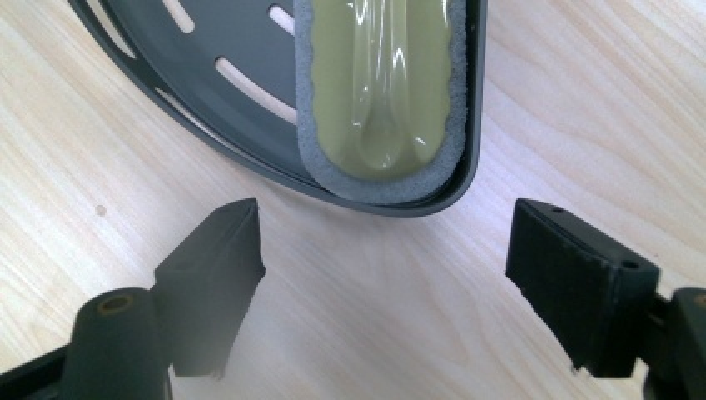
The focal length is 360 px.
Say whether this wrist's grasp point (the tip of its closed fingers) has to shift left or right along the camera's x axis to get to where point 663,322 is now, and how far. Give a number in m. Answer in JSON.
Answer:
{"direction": "right", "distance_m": 0.046}

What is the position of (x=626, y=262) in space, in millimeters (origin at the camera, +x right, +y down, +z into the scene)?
(50, 12, 66)

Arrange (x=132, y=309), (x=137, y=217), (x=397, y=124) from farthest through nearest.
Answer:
(x=137, y=217) → (x=397, y=124) → (x=132, y=309)

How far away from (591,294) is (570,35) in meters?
0.167

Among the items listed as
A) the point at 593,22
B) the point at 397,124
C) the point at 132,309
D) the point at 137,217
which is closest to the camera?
the point at 132,309

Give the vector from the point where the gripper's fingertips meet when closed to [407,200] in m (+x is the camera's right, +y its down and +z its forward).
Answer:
(0.017, -0.006, 0.056)

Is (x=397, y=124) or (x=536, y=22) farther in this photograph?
(x=536, y=22)

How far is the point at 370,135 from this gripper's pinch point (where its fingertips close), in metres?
0.050

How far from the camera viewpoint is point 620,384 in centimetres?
19.2

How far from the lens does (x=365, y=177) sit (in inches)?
6.29

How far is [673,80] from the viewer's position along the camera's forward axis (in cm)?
18.1

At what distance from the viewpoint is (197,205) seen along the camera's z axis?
0.203m

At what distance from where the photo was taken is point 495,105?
0.618 ft

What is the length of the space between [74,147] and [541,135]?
0.260 m

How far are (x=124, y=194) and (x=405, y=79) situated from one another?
0.554 ft

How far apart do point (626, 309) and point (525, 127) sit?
14.1 cm

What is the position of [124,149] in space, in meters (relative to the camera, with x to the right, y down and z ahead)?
(-0.130, -0.029, 0.204)

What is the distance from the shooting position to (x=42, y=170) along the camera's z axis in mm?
209

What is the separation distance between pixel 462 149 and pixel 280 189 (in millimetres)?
97

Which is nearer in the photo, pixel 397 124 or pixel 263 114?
pixel 397 124

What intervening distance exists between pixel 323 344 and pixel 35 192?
0.189 meters

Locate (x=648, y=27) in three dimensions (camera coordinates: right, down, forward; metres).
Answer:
(0.149, -0.086, 0.181)

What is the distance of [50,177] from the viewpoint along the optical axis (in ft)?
0.685

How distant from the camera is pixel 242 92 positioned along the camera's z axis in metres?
0.196

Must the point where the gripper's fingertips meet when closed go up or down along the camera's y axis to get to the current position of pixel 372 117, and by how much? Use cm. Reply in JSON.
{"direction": "up", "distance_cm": 4.0}

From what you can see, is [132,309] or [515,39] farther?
[515,39]

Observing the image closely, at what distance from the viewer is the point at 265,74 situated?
19.5cm
